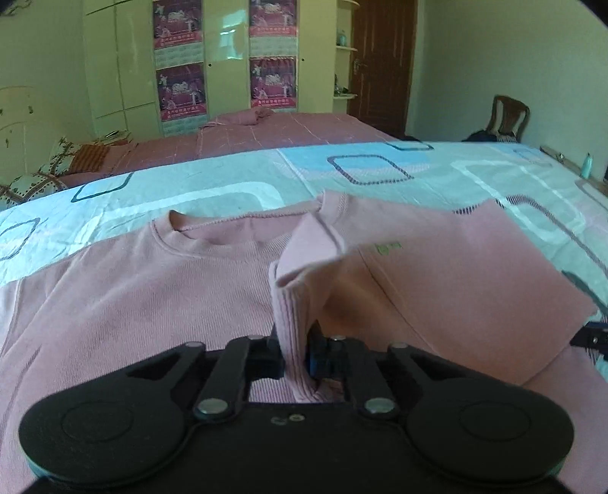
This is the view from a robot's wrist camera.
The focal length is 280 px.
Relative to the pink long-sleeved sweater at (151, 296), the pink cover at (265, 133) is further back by 1.16 m.
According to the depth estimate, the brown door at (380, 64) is 2.51 m from the camera.
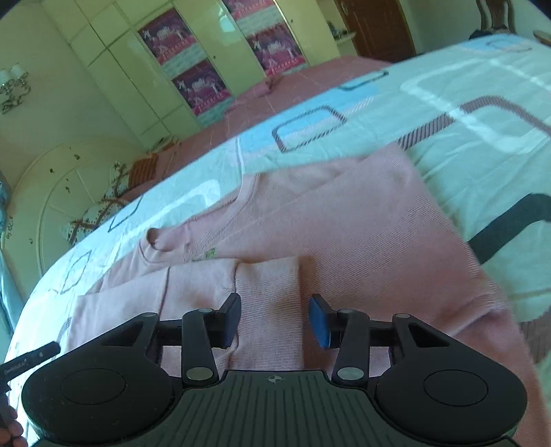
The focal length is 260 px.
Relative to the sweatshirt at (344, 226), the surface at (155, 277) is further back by 0.06 m.
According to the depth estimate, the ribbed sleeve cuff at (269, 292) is 0.18 m from the camera.
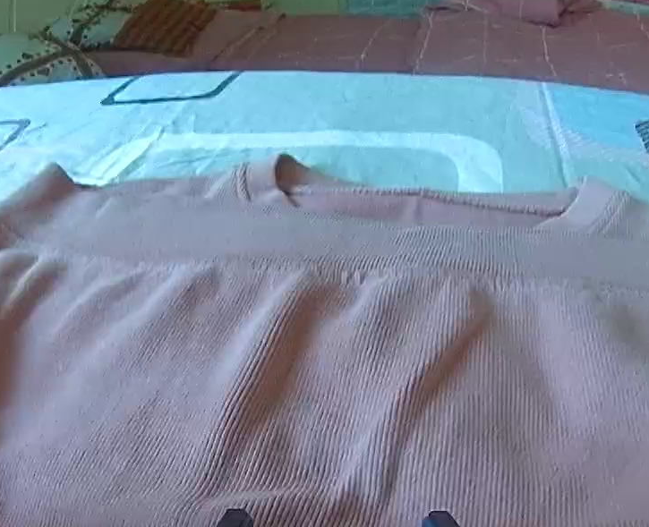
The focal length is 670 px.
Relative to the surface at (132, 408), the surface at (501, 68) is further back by 1.03 m.
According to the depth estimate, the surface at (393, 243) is 0.30 m from the camera.
